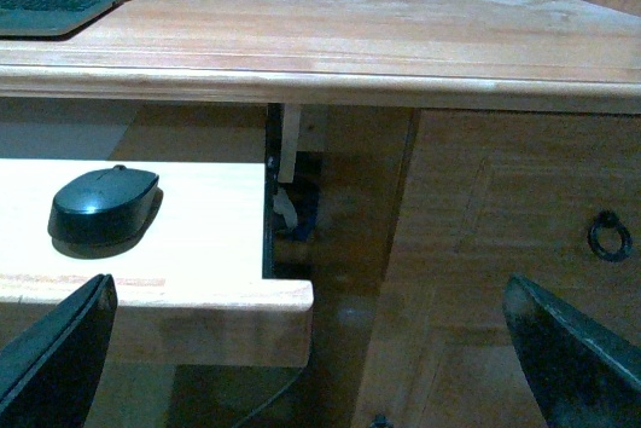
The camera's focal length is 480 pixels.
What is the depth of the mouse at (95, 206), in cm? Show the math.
Real size ≈ 6.1 cm
Endpoints: (52, 206), (151, 206)
Apparent size = 151 − 52 = 99 px
Distance = focal length × real size ÷ apparent size = 480 × 6.1 ÷ 99 = 29.6 cm
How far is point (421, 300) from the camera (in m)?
0.501
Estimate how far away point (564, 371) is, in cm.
8.3
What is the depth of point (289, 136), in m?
0.414
